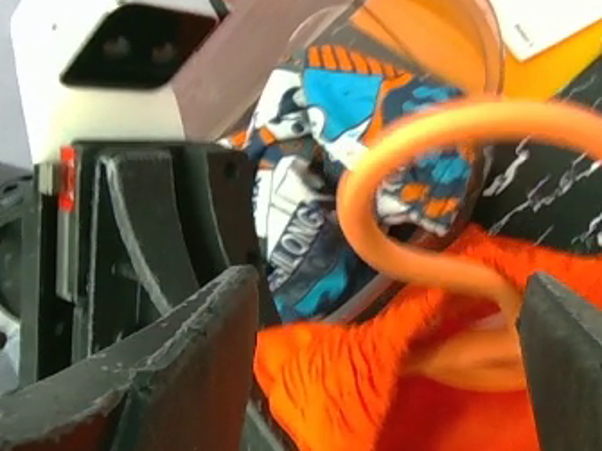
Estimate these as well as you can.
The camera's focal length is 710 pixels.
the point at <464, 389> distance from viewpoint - 7.5 inches
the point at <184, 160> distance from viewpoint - 9.9 inches
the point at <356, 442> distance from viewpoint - 7.3 inches
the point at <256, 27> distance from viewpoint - 28.8 inches
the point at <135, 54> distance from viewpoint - 9.3 inches
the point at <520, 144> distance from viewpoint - 24.5 inches
